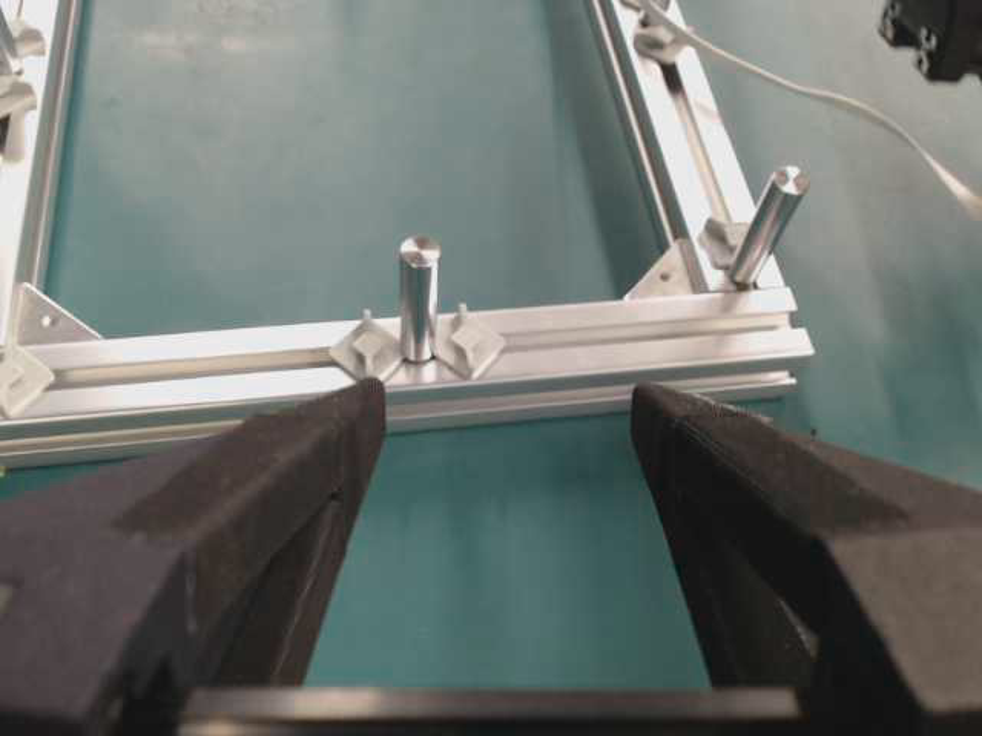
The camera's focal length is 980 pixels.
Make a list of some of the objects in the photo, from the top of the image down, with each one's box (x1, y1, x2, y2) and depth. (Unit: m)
aluminum profile frame: [0, 0, 813, 468]; 0.349 m
aluminum profile frame: [0, 0, 81, 334]; 0.369 m
silver metal cylinder: [729, 167, 810, 287]; 0.314 m
silver metal cylinder: [399, 236, 440, 362]; 0.290 m

